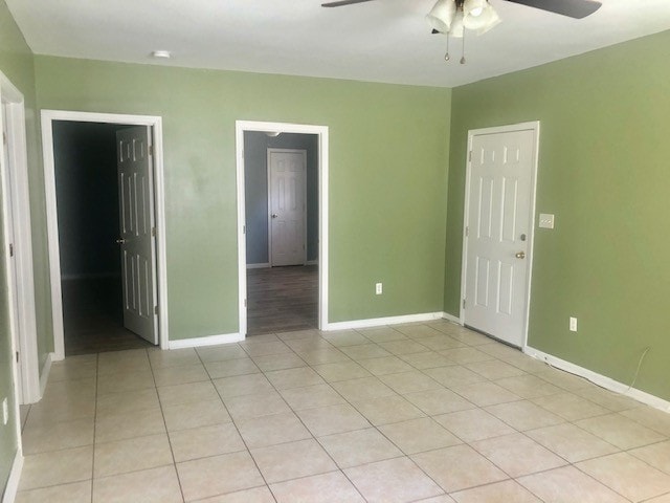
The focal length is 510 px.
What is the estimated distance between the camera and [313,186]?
8883mm

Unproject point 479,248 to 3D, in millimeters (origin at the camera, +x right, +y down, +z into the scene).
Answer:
(1399, -25, 4941)

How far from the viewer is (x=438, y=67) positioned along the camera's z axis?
169 inches

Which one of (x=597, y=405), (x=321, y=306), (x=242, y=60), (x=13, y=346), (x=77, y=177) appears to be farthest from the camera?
(x=77, y=177)

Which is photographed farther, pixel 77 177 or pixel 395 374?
pixel 77 177

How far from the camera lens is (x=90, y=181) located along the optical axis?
785 centimetres

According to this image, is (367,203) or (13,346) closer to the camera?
(13,346)

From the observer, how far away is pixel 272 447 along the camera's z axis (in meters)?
2.82

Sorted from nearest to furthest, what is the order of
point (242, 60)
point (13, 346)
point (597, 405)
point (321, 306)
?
point (13, 346) → point (597, 405) → point (242, 60) → point (321, 306)

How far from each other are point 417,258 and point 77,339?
337 centimetres

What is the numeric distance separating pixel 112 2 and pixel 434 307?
4.07m

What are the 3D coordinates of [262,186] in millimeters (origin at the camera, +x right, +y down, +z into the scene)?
(-1216, -1094, 8562)

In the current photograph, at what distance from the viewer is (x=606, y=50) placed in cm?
360

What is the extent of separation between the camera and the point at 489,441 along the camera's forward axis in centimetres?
290

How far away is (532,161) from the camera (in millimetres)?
4254

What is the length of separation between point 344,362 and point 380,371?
342 millimetres

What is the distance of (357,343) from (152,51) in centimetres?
294

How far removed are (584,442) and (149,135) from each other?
3.87 m

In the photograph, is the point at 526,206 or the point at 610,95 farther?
the point at 526,206

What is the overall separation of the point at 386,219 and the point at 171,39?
2610mm

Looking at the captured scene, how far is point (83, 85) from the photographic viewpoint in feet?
13.2

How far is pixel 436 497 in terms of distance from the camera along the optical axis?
2.38 m

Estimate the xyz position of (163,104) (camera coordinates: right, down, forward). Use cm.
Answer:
(-143, -123, 428)
